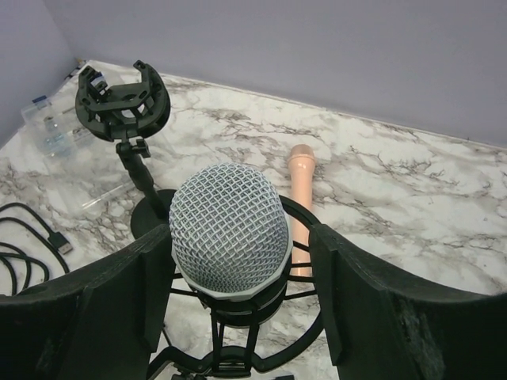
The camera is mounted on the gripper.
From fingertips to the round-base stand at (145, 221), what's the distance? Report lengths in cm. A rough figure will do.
38 cm
